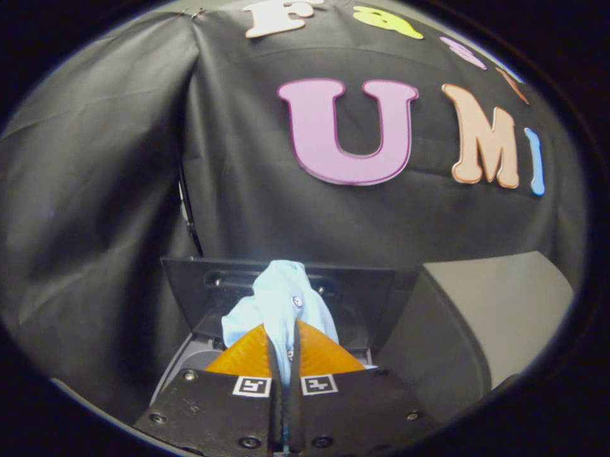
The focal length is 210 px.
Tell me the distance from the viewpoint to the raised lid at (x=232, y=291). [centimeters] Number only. 28.5
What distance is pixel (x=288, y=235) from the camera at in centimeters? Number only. 54.2
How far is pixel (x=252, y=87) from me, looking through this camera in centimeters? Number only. 37.9
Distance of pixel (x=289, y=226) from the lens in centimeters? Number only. 53.1
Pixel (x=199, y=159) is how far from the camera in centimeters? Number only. 38.4
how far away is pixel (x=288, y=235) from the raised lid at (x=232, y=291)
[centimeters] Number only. 27.9
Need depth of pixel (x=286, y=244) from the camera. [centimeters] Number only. 55.2
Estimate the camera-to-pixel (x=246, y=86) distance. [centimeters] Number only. 37.7
